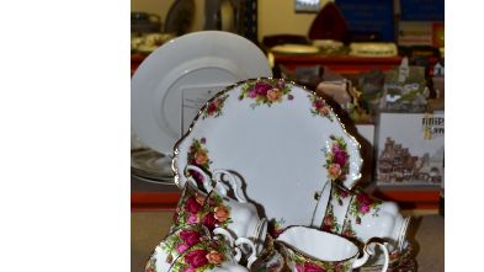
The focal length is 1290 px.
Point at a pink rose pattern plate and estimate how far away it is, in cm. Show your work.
Position in the image: (271, 147)
Edges: (190, 127), (360, 166)
Span in the image = sqrt((360 - 190)**2 + (166 - 127)**2) = 174 px
True span ~ 22.2 cm
Depth = focal length * true span / span in the image = 1290 * 22.2 / 174 = 164.6 cm
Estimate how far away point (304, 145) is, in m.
1.650
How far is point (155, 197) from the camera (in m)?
1.865
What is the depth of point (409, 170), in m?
1.918
